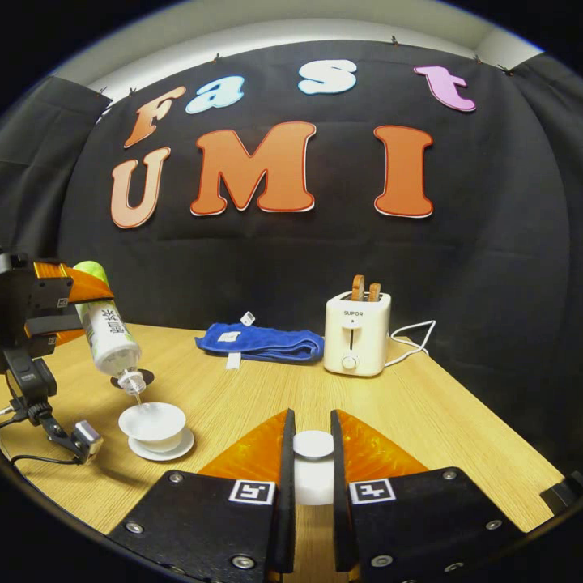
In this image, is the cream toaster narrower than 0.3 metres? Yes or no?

Yes

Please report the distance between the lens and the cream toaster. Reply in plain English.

Somewhere near 0.474 metres.

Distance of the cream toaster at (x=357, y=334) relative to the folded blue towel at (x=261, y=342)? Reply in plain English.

0.265 metres or so.

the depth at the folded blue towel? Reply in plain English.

I'd say 0.630 metres.

